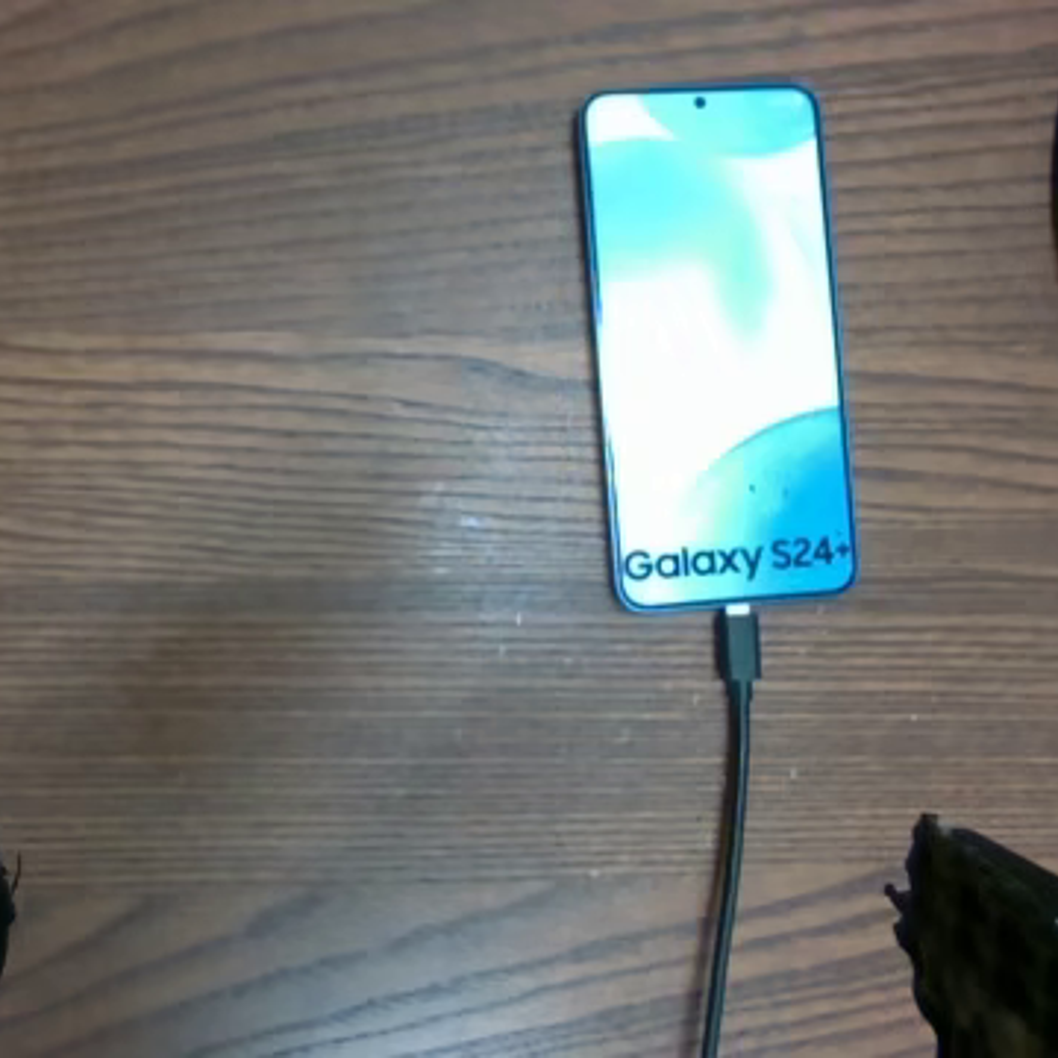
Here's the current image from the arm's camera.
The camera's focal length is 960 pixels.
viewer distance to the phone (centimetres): 29.0
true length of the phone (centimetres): 15.6
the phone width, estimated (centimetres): 7.5
